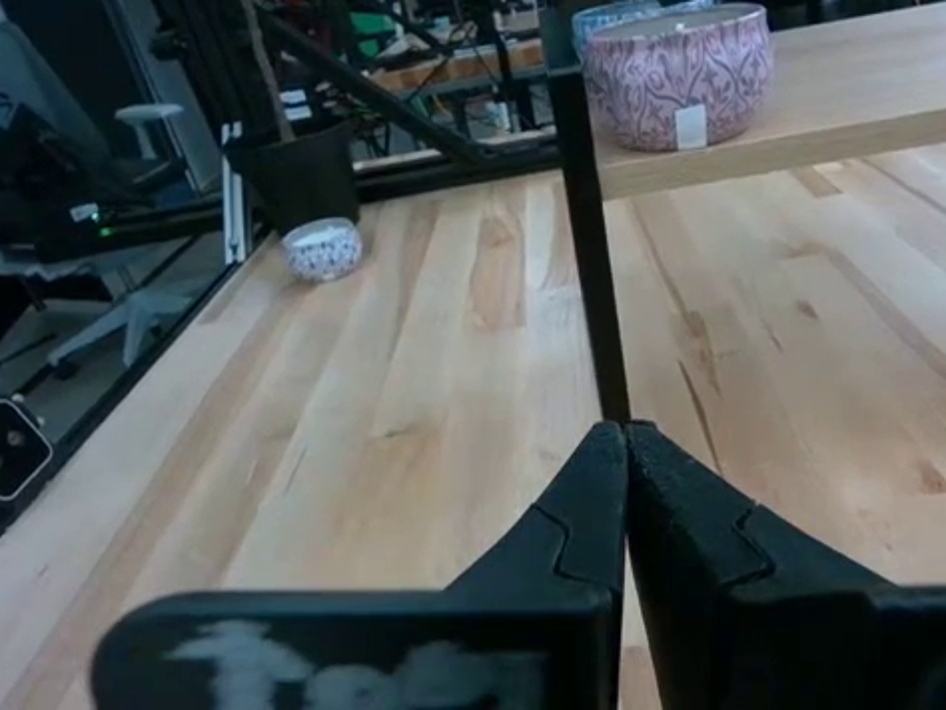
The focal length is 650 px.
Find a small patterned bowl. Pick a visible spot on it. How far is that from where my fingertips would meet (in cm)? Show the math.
Where the fingertips would meet: at (635, 458), depth ≈ 10.9 cm
Small patterned bowl: at (322, 244), depth ≈ 53.8 cm
Forward = object depth − fingertip depth = 53.8 − 10.9 = 42.9 cm
Right of the fingertips ≈ -21.8 cm
Down from the fingertips ≈ -10.5 cm
Total distance = √(forward² + right² + down²) = √(42.9² + (-21.8)² + (-10.5)²) = 49.3 cm
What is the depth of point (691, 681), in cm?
7.3
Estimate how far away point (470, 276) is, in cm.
51.1
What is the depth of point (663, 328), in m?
0.400
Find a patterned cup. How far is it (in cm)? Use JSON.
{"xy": [677, 64], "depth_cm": 19.2}
